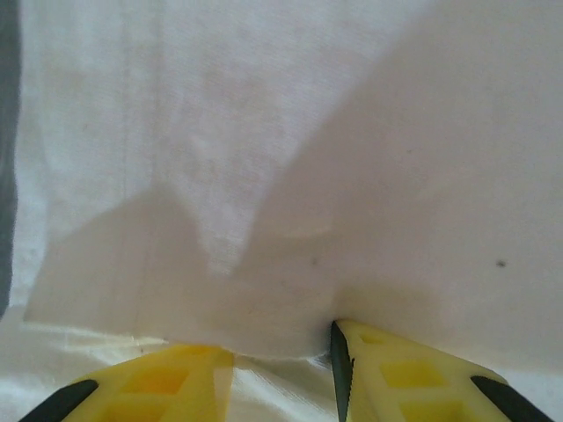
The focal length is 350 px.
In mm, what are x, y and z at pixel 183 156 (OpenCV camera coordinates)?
(-21, -12, 77)

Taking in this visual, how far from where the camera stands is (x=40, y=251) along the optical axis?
3.51 inches

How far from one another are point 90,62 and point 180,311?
0.205 ft

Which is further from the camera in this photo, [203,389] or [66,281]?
[66,281]

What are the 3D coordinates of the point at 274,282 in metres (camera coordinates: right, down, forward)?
(-0.001, 0.018, 0.086)

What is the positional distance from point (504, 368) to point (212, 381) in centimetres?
7.8

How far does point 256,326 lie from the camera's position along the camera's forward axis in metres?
0.09

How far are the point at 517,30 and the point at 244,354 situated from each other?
0.315 ft

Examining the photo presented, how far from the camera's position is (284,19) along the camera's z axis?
2.76 inches

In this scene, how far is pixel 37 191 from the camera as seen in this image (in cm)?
8.3

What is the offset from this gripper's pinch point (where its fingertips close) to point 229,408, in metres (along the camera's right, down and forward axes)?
(-0.015, 0.020, 0.003)

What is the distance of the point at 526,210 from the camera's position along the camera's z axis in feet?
0.26

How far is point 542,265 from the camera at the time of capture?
0.267 feet

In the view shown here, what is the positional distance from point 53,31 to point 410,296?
0.10 meters

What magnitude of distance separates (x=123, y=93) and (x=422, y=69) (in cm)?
6.3

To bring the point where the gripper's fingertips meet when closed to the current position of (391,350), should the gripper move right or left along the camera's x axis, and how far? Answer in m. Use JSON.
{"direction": "right", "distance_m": 0.023}

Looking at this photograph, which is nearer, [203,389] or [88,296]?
[203,389]

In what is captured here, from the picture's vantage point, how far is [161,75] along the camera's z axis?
7.4cm

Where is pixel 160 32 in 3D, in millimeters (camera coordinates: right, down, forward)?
(-25, -38, 73)

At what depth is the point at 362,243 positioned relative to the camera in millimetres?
81

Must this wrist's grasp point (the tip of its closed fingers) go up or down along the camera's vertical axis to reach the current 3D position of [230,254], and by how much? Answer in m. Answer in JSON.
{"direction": "up", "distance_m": 0.024}

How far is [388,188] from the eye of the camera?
0.251ft

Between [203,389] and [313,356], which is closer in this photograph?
[203,389]

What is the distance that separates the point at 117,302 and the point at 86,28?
65 millimetres

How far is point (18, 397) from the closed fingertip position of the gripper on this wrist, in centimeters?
8.6
